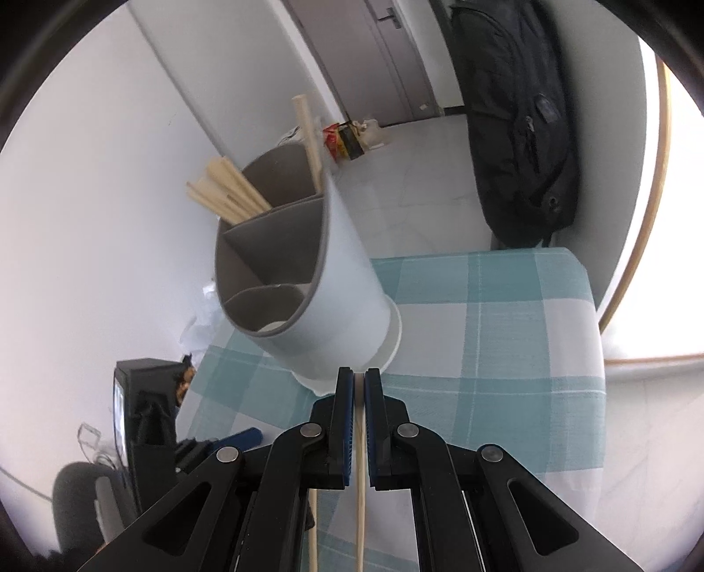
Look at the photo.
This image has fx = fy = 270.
Which would the camera see as farther away: the spot at pixel column 324, row 84 or the spot at pixel column 193, row 450? Reply in plain English.
Of the spot at pixel column 324, row 84 and the spot at pixel column 193, row 450, the one with the larger depth is the spot at pixel column 324, row 84.
For this image, determine the depth of the spot at pixel column 173, row 113. Reply in plain English.
The range from the camera to the spot at pixel column 173, row 113 is 76.8cm.
If I'm looking through this camera, how far away is the spot at pixel column 422, row 449? Reply in plain English.
The distance between the camera and the spot at pixel column 422, row 449 comes out to 6.5cm.
